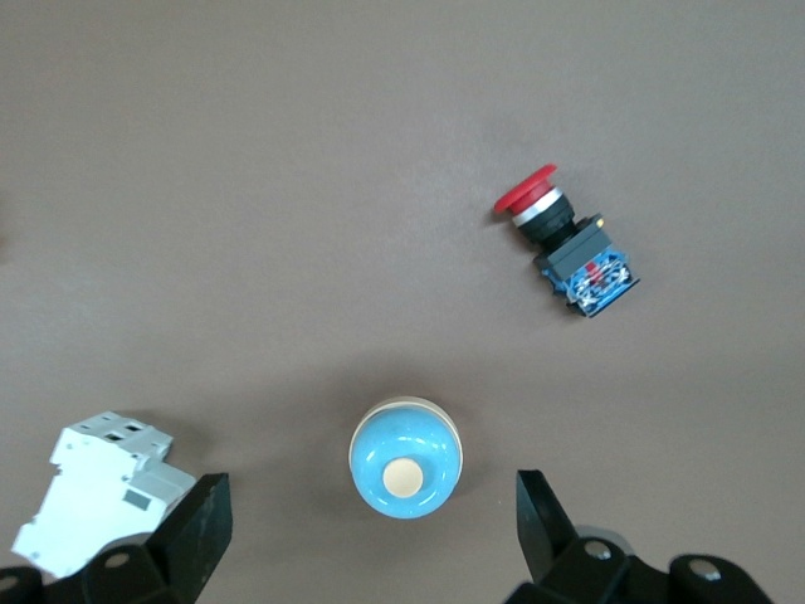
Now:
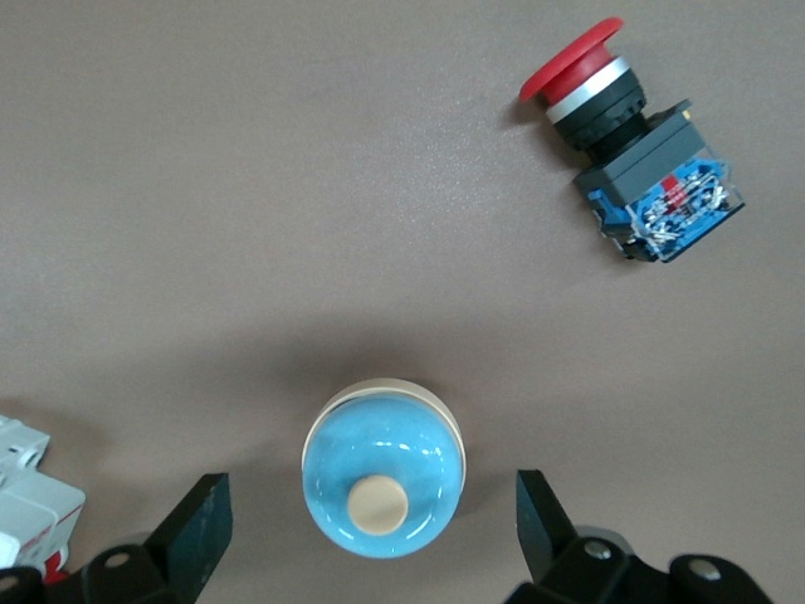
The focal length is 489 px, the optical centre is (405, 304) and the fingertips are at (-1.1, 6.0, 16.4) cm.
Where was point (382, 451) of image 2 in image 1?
[404, 444]
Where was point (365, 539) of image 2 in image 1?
[395, 503]
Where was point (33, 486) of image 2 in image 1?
[164, 471]
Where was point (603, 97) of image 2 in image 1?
[546, 213]
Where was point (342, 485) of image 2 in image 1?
[378, 467]
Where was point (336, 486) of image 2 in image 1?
[374, 468]
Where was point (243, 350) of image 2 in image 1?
[308, 376]
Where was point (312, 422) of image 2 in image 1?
[357, 425]
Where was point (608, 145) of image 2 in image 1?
[551, 241]
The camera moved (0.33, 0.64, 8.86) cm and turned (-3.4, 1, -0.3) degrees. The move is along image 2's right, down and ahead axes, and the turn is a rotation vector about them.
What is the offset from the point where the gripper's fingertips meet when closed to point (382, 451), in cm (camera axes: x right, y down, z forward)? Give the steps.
Match in image 1: (404, 444)
Lens distortion: small
With the camera's turn undone = (404, 444) rotated by (3.4, -1, 0.3) degrees = (395, 413)
Disparity in y = 413 - 451 = -38 px
Pixels from centre = 413 - 304 = 109 px
Depth = (focal length × move down - pixels from centre × move ahead) / disparity = (489 × 0.64 - 109 × 8.86) / (-38) = (312.96 - 965.74) / (-38) = -652.78 / (-38) = 17.2 cm
Right of the camera = (x - centre x) × depth / focal length = (382 - 405) × 17.2 / 489 = -0.8 cm
Down from the camera = (y - centre y) × depth / focal length = (451 - 304) × 17.2 / 489 = 5.2 cm
Offset = (right, down, depth) - fingertips = (-0.8, 5.2, 17.2) - (-1.1, 6.0, 16.4) = (0.3, -0.8, 0.8) cm
Between the fingers? maybe
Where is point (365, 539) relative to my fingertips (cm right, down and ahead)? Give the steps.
Match in image 1: (395, 503)
Lens distortion: small
With the camera's turn undone = (395, 503) rotated by (3.4, -1, 0.3) degrees = (386, 470)
Disparity in y = 470 - 539 = -69 px
Pixels from centre = 470 - 304 = 166 px
Depth = (focal length × move down - pixels from centre × move ahead) / disparity = (489 × 0.64 - 166 × 8.86) / (-69) = (312.96 - 1470.76) / (-69) = -1157.8 / (-69) = 16.8 cm
Right of the camera = (x - centre x) × depth / focal length = (365 - 405) × 16.8 / 489 = -1.4 cm
Down from the camera = (y - centre y) × depth / focal length = (539 - 304) × 16.8 / 489 = 8.1 cm
Offset = (right, down, depth) - fingertips = (-1.4, 8.1, 16.8) - (-1.1, 6.0, 16.4) = (-0.3, 2.1, 0.4) cm
Between the fingers? no
